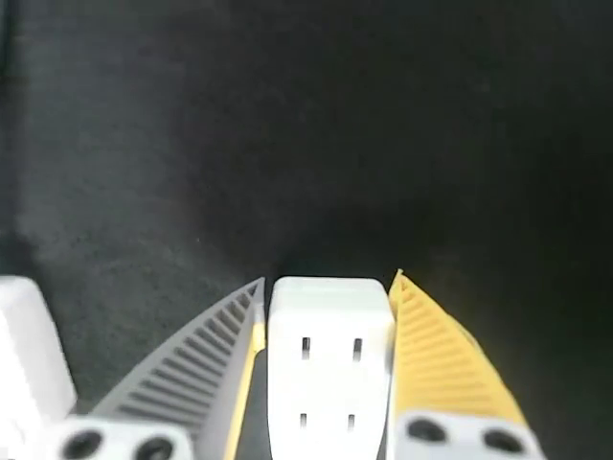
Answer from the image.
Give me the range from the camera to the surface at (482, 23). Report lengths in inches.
3.8
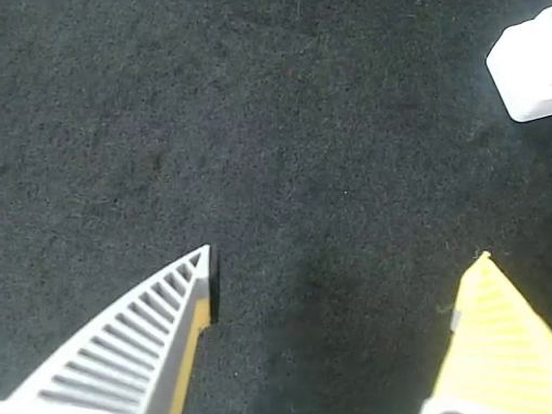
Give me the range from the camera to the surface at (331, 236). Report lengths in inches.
6.8
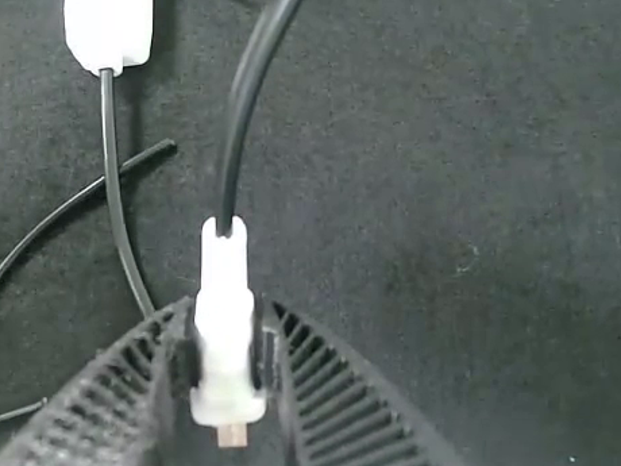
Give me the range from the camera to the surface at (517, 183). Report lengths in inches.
8.1
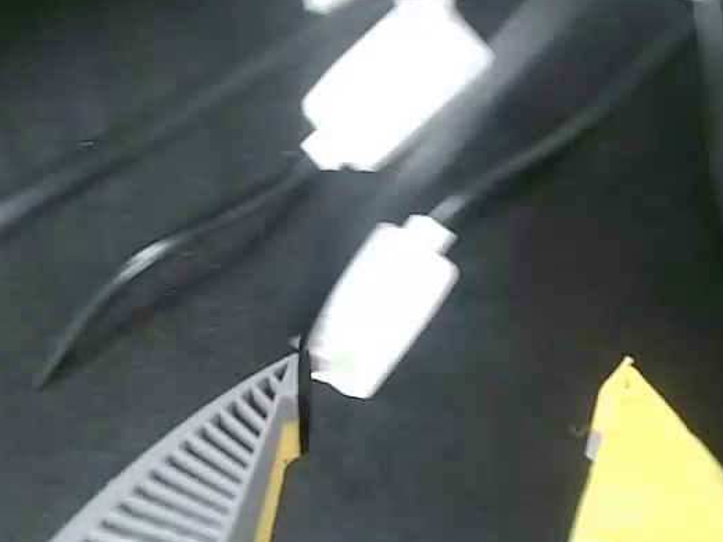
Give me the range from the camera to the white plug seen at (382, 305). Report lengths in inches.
7.2
